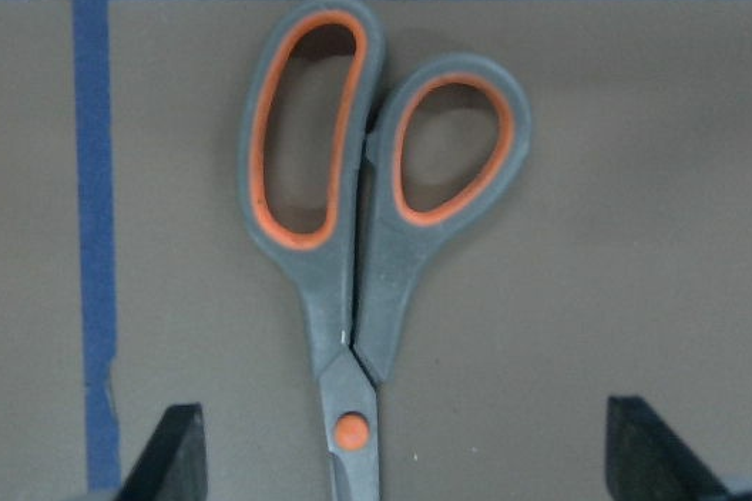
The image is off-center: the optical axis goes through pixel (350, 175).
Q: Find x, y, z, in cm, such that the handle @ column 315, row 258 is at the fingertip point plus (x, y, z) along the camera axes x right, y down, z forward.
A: (-2.2, -3.5, 2.0)
